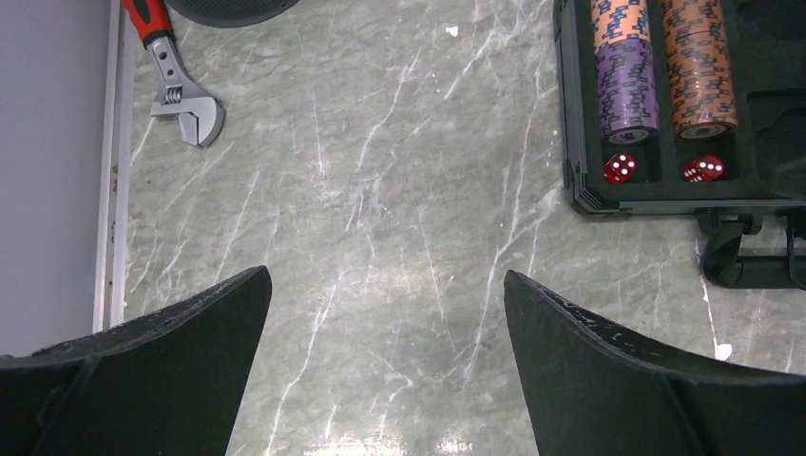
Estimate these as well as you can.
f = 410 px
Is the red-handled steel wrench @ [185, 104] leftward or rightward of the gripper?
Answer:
left
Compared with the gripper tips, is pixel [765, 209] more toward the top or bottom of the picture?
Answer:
top
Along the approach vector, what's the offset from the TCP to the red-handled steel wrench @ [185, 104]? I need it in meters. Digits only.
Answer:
0.253
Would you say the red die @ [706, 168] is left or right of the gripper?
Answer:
right
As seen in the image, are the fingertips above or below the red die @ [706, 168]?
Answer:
below
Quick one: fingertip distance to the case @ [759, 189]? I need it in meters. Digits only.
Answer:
0.293
